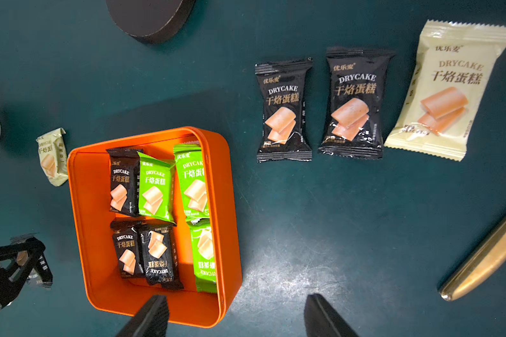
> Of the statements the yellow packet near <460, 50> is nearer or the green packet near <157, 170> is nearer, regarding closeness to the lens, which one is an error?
the green packet is nearer
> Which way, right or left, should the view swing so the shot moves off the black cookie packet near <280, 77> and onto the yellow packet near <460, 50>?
right
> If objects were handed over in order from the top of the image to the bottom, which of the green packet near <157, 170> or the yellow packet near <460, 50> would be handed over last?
the green packet
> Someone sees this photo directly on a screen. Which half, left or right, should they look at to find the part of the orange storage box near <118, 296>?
left
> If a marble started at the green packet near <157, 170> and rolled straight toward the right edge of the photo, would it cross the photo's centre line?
yes
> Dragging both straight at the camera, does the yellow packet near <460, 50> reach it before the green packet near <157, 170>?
yes
